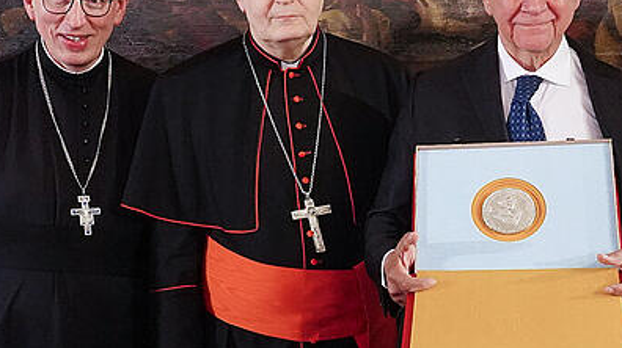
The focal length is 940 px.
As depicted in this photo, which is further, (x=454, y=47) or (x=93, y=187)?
(x=454, y=47)

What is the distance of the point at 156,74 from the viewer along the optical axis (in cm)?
272

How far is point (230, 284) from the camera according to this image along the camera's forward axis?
243 cm

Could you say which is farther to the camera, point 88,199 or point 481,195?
point 88,199

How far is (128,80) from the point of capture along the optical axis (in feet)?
8.94

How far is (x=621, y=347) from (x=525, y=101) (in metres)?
0.61

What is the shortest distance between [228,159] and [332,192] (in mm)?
278

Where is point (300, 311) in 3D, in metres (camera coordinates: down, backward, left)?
(0.35, -2.40, 0.02)

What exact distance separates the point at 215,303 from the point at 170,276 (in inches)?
5.3

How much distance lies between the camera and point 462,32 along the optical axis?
3.42 meters

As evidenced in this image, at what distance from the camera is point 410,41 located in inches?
136

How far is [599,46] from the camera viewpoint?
10.9ft

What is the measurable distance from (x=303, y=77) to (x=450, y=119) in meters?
0.50

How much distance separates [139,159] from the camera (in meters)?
2.49

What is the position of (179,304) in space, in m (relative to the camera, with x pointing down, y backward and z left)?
(0.33, -2.45, 0.33)

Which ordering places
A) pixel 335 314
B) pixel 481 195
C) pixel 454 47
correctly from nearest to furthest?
1. pixel 481 195
2. pixel 335 314
3. pixel 454 47

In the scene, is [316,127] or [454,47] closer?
[316,127]

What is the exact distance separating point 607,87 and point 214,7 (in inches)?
74.4

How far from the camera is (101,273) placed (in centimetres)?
263

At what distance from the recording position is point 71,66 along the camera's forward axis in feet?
8.78

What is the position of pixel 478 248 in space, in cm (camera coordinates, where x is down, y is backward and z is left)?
(15, -192, -35)

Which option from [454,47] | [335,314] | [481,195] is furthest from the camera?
[454,47]

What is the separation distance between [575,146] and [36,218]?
4.88 ft
